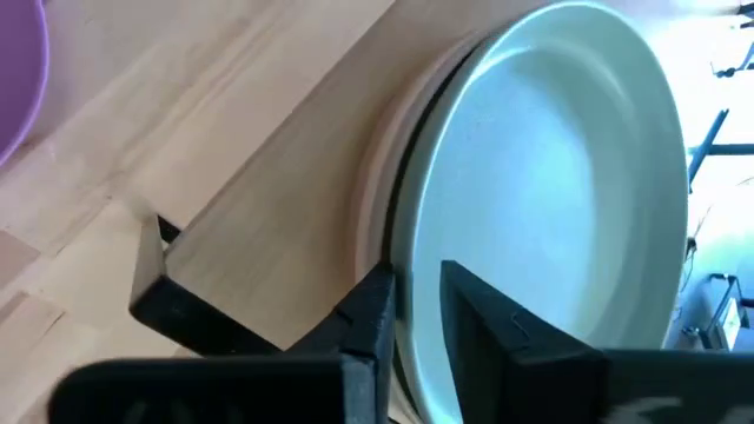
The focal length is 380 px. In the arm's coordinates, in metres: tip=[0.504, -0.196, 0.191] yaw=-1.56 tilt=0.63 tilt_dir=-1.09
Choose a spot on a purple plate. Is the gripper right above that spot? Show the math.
Purple plate: pixel (25, 54)
Going straight down, the gripper lands at: (353, 254)
Gap right in the picture ≈ -0.110 m
Gap up in the picture ≈ 0.088 m
Picture right, in the arm's axes = (cos(yaw), sin(yaw)) = (cos(-1.56), sin(-1.56)) = (0.011, -1.000)
Picture up, in the arm's axes = (-sin(yaw), cos(yaw)) = (1.000, 0.011)
Move = gap right × picture right + gap up × picture up = -0.110 × (0.011, -1.000) + 0.088 × (1.000, 0.011) = (0.087, 0.111) m
Goal = tip + move = (0.504, -0.196) + (0.087, 0.111) = (0.591, -0.085) m
Length of the move = √(0.087² + 0.111²) = 0.141 m
Lined up (within 0.02 m)? 0.141 ≥ 0.02, so no
